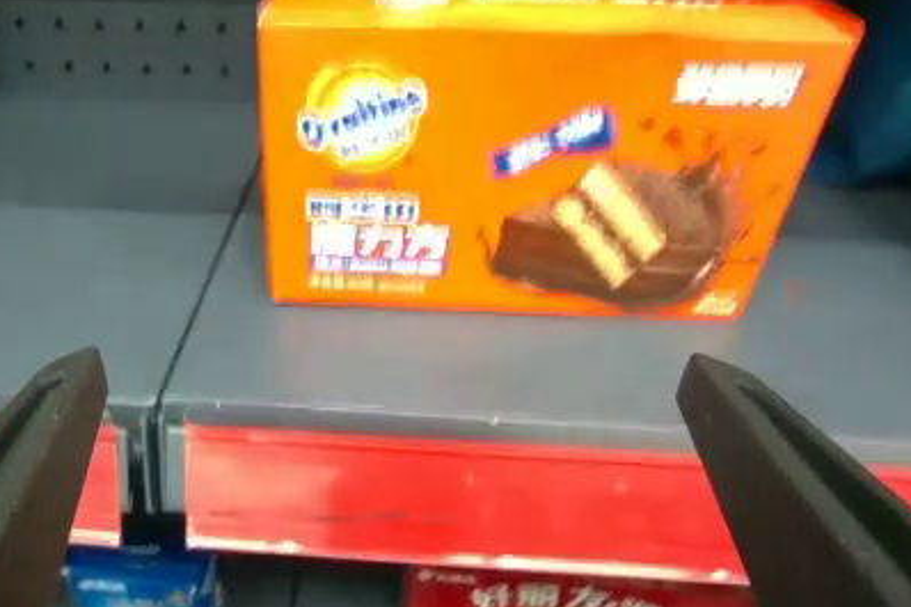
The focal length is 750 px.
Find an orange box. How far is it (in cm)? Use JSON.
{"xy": [555, 145], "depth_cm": 25.0}
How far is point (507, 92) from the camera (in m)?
0.24
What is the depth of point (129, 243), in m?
0.32
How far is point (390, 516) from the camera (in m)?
0.25
